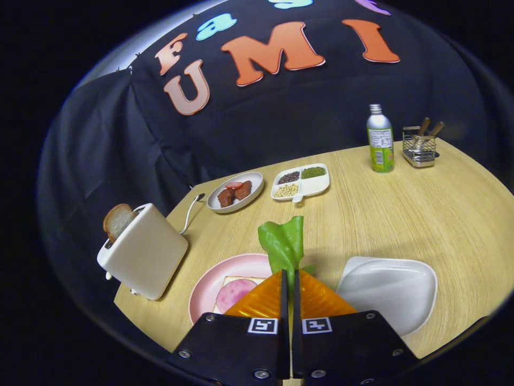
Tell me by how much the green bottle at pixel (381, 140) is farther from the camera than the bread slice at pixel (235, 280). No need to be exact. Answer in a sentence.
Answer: The green bottle at pixel (381, 140) is 49 mm farther back.
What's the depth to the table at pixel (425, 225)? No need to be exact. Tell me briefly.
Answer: Roughly 185 mm.
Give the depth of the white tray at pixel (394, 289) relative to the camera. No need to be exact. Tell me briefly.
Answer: Roughly 132 mm from the viewpoint.
